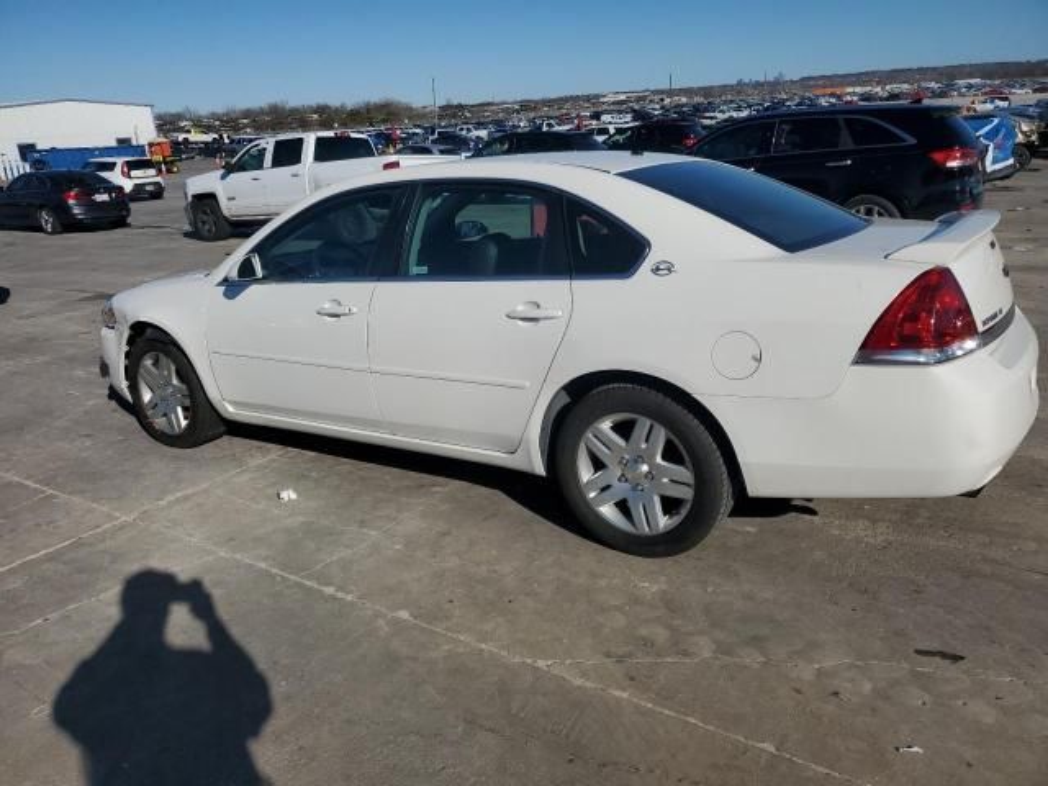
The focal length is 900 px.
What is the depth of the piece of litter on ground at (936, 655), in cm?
289.6
